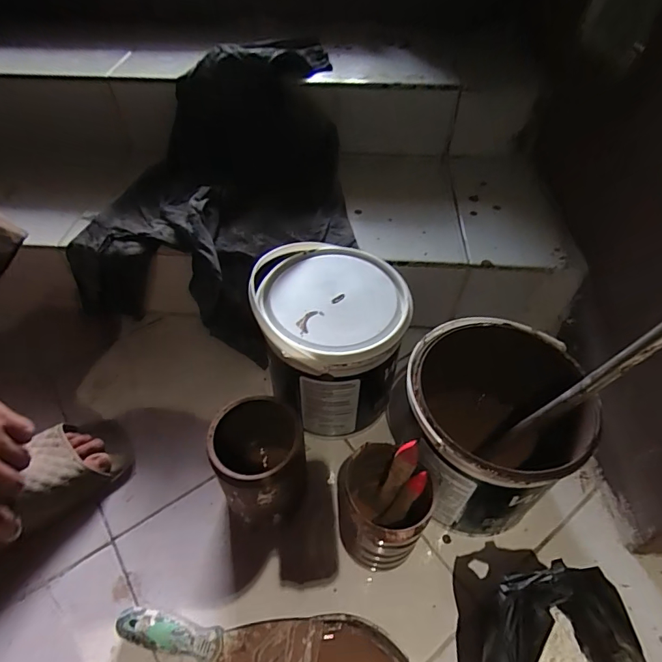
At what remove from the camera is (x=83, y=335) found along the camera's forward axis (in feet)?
2.445

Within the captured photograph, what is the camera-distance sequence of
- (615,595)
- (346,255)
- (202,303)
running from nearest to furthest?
(615,595) → (346,255) → (202,303)

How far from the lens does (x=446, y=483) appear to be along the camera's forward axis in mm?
466

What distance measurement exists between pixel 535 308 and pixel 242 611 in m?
0.590

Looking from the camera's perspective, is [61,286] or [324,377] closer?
[324,377]

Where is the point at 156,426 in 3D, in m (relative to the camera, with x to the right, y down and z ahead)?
(-0.253, 0.138, 0.637)

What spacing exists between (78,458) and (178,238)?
1.095 feet

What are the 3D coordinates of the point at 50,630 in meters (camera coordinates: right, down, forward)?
(-0.302, 0.322, 0.475)

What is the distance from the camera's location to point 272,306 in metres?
0.518

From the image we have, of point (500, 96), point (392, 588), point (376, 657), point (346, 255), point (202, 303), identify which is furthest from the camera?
point (500, 96)

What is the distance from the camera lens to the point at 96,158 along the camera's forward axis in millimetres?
954

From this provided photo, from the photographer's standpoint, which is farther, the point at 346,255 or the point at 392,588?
the point at 346,255

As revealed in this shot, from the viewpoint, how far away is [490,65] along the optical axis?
31.55 inches

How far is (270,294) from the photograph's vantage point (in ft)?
1.741

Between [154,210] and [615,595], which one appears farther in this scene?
[154,210]

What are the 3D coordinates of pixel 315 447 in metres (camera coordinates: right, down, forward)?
(-0.022, 0.162, 0.613)

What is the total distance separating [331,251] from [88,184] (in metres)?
0.703

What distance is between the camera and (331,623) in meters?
0.462

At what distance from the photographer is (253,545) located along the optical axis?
52.0cm

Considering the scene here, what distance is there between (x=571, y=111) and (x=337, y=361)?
0.644m

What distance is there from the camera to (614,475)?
55.9 centimetres

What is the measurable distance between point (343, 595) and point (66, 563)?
0.327 metres

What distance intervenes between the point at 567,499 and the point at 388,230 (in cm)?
45.5
